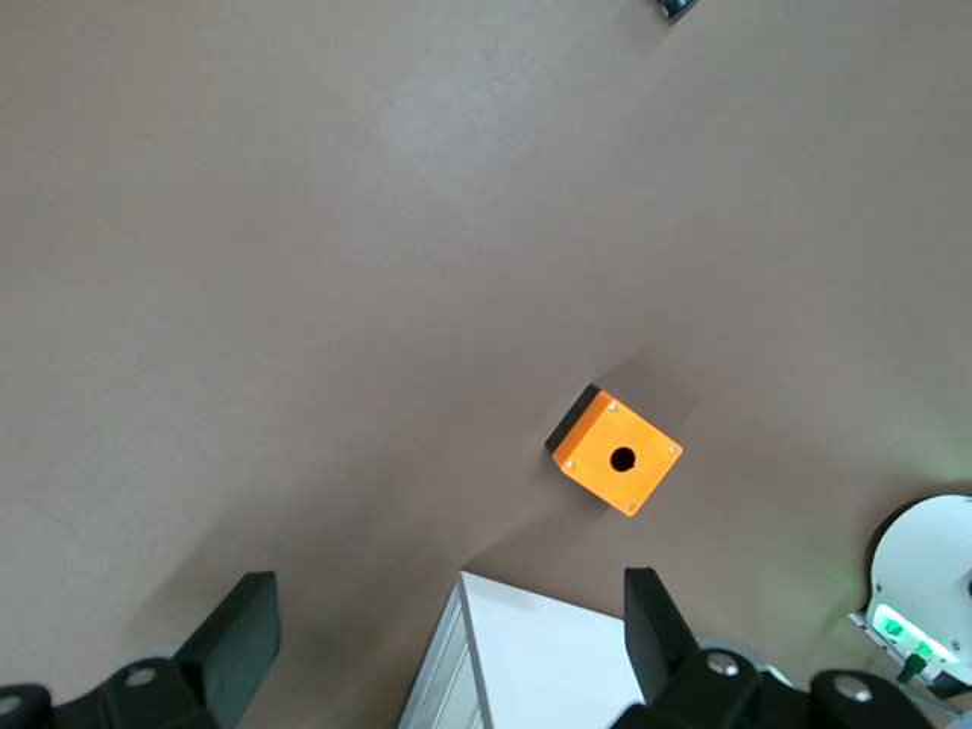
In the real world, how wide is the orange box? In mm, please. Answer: 95
